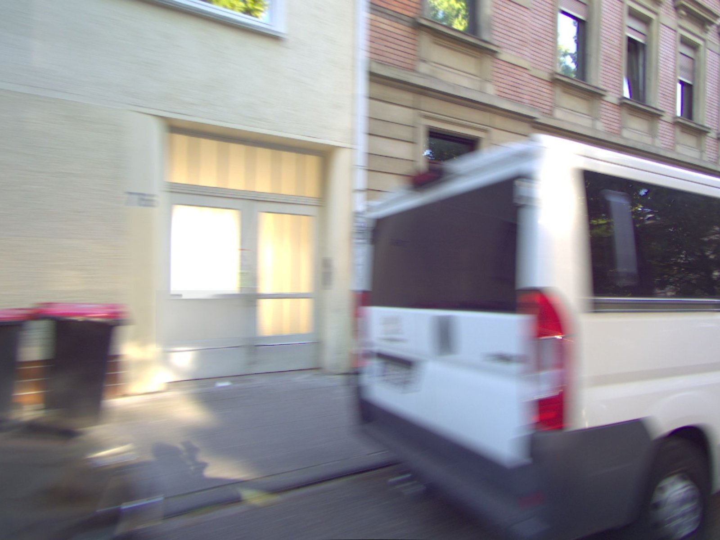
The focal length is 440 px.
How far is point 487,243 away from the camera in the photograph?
2202 millimetres

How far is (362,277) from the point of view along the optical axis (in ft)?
11.7

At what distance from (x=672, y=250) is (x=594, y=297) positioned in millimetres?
705

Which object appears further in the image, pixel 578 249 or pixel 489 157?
pixel 489 157

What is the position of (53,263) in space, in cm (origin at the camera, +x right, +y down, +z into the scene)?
(-315, -6, 470)

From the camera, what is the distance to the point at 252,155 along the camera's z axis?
7.24m

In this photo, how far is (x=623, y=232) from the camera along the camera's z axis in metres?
2.03

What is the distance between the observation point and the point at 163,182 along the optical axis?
555 cm

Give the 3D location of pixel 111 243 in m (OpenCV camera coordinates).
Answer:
(-2.70, -0.28, 4.95)

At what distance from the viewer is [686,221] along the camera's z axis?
2.33 m

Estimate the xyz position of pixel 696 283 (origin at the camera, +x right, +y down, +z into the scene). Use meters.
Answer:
(1.89, 0.07, 2.41)

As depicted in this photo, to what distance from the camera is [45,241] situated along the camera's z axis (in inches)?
183

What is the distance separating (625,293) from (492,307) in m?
0.61

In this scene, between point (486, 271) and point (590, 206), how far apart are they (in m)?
0.55

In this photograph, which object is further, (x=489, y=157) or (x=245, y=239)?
(x=245, y=239)

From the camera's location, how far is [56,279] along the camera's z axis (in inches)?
186

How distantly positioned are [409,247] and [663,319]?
146cm

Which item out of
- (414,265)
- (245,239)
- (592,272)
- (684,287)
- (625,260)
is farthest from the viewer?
(245,239)

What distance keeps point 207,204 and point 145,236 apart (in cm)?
98

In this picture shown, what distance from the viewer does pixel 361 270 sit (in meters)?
3.58

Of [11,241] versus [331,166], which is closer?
[11,241]

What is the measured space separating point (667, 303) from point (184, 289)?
515cm

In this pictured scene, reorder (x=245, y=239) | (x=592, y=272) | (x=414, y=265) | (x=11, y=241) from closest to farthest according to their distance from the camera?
(x=592, y=272) < (x=414, y=265) < (x=11, y=241) < (x=245, y=239)
